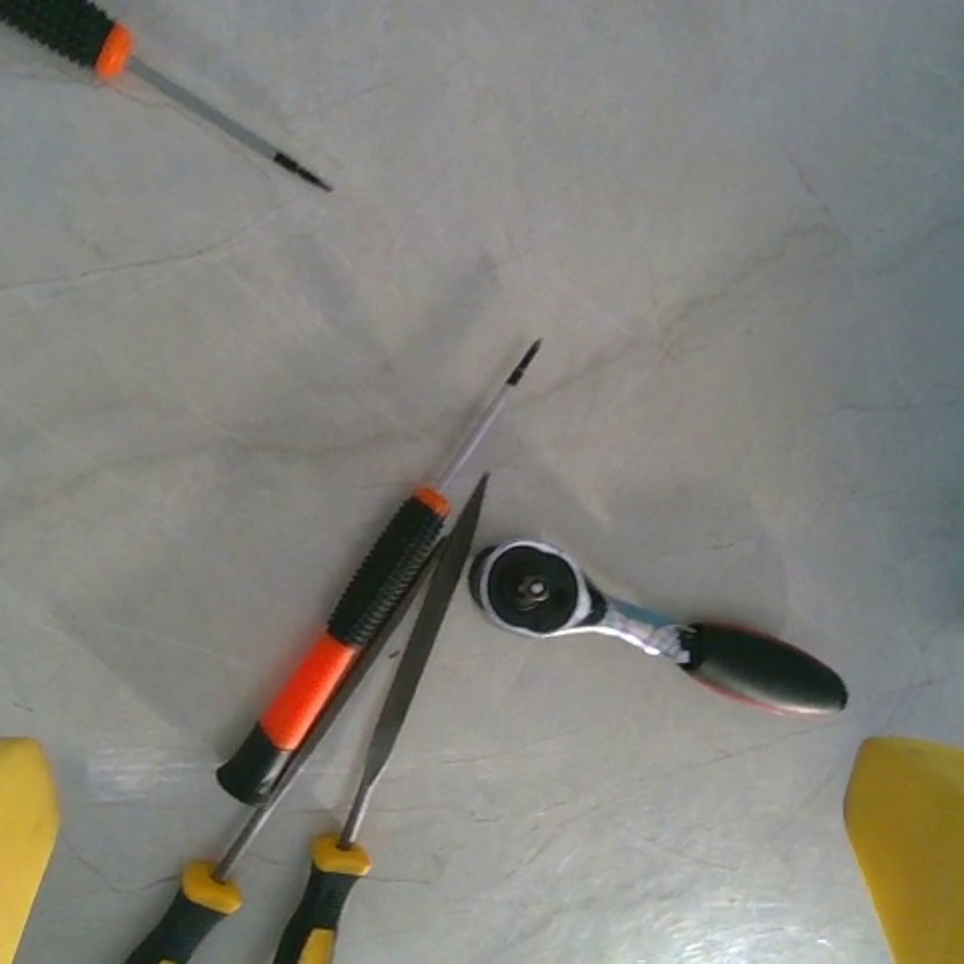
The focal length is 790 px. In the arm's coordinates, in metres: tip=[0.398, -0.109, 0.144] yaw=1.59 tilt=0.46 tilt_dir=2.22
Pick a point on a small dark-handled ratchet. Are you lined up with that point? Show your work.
Small dark-handled ratchet: at (669, 639)
Spot straight below the gripper: (274, 538)
Error right in the picture ≈ 0.121 m
Error up in the picture ≈ -0.045 m
Picture right, in the arm's axes = (cos(yaw), sin(yaw)) = (cos(1.59), sin(1.59)) = (-0.019, 1.000)
Picture up, in the arm's axes = (-sin(yaw), cos(yaw)) = (-1.000, -0.019)
Move = error right × picture right + error up × picture up = 0.121 × (-0.019, 1.000) + (-0.045) × (-1.000, -0.019) = (0.043, 0.122) m
Target = tip + move = (0.398, -0.109) + (0.043, 0.122) = (0.441, 0.013) m
Distance to move = √(0.043² + 0.122²) = 0.129 m
Lined up (within 0.02 m)? 0.129 ≥ 0.02, so no
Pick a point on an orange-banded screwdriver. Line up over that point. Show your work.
Orange-banded screwdriver: at (358, 627)
Spot straight below the gripper: (274, 538)
Error right in the picture ≈ 0.019 m
Error up in the picture ≈ -0.023 m
Picture right, in the arm's axes = (cos(yaw), sin(yaw)) = (cos(1.59), sin(1.59)) = (-0.019, 1.000)
Picture up, in the arm's axes = (-sin(yaw), cos(yaw)) = (-1.000, -0.019)
Move = error right × picture right + error up × picture up = 0.019 × (-0.019, 1.000) + (-0.023) × (-1.000, -0.019) = (0.023, 0.019) m
Target = tip + move = (0.398, -0.109) + (0.023, 0.019) = (0.421, -0.090) m
Distance to move = √(0.023² + 0.019²) = 0.030 m
Lined up before the move (within 0.02 m)? 0.030 ≥ 0.02, so no
